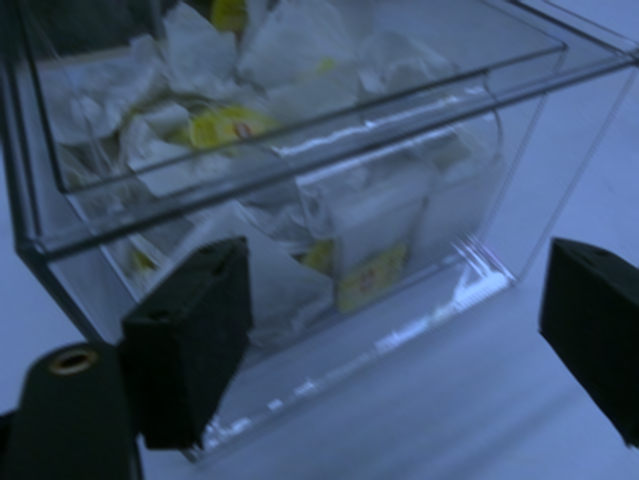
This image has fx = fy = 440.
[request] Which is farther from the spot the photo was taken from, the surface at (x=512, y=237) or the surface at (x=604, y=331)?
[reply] the surface at (x=512, y=237)
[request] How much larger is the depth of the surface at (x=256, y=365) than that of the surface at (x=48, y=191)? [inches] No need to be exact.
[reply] 4 inches
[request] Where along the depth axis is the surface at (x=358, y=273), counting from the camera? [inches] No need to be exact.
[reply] 6 inches
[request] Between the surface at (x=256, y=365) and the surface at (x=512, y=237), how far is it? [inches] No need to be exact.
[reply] 5 inches
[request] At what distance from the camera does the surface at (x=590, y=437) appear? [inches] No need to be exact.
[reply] 6 inches
